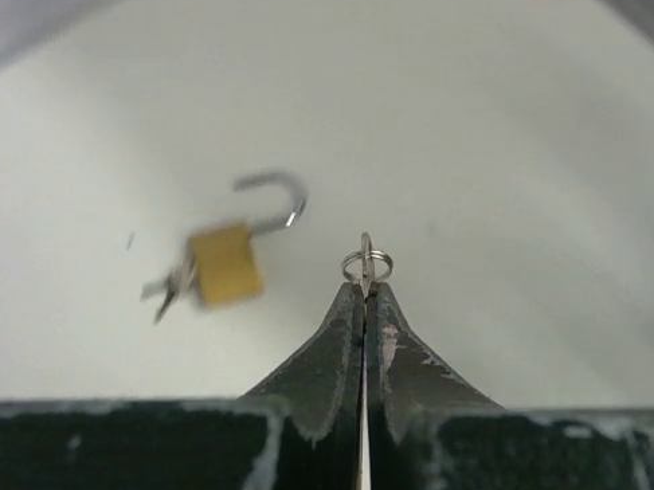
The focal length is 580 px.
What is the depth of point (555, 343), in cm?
53.4
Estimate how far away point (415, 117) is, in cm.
59.4
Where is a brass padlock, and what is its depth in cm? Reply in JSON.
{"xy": [220, 266], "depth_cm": 49.8}
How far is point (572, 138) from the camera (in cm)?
61.5
